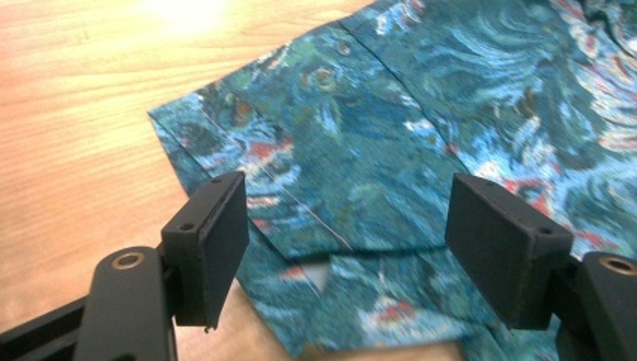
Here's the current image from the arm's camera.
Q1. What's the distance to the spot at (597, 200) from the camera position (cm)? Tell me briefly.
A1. The range from the camera to the spot at (597, 200) is 15.4 centimeters.

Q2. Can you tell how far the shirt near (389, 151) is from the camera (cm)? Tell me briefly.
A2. The shirt near (389, 151) lies at roughly 15.6 centimeters from the camera.

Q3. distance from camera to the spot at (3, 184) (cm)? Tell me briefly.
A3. From the lens, the spot at (3, 184) is about 13.2 centimeters away.

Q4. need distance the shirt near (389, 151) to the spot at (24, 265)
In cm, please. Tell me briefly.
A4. Going straight from the shirt near (389, 151) to the spot at (24, 265) covers 15.3 centimeters.

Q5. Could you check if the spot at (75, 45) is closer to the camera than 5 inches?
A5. nope

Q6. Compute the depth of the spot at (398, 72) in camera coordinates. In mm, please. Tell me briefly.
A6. The spot at (398, 72) appears at a camera distance of 184 millimeters.

